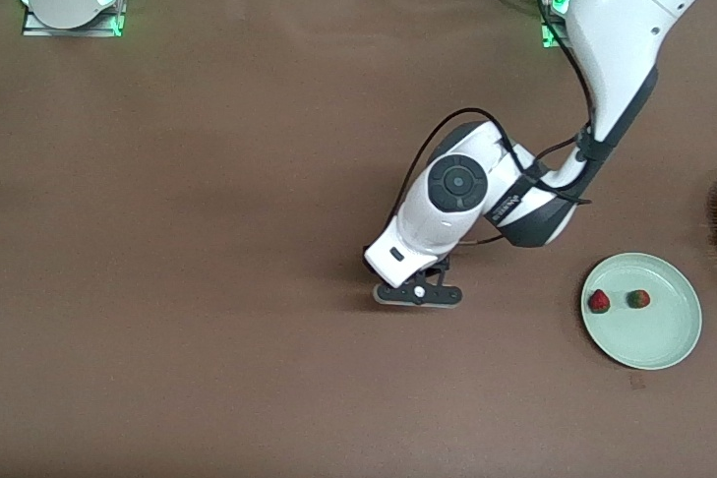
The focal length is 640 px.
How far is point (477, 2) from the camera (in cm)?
127.4
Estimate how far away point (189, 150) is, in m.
1.18
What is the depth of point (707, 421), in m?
1.02
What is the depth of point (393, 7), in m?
1.25
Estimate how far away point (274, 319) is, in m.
1.07
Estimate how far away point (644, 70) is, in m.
0.68
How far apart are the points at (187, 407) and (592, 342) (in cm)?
66.7
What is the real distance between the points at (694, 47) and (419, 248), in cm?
82.7
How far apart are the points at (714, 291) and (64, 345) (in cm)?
109.5
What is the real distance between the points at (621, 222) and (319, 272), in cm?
53.9
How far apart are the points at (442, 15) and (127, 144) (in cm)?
65.6
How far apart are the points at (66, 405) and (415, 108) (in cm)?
79.9
